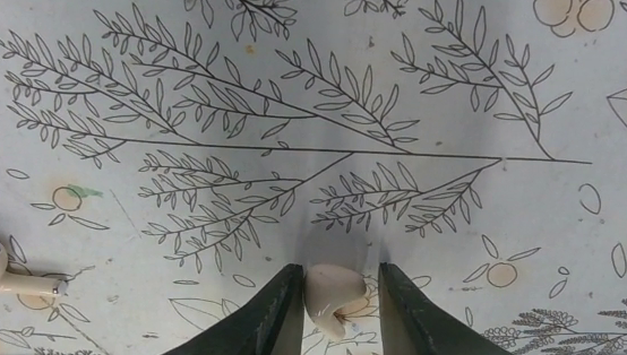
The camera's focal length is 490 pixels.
[request] Which is nearest the camera out of the point at [22, 260] and the point at [245, 331]?
[reply] point at [245, 331]
[request] Which one is more distant from the lens: the point at [389, 274] or the point at [80, 314]?
[reply] point at [80, 314]
[request] distance camera the point at [537, 137]
In centimeters, please. Just the number.
[reply] 12.7
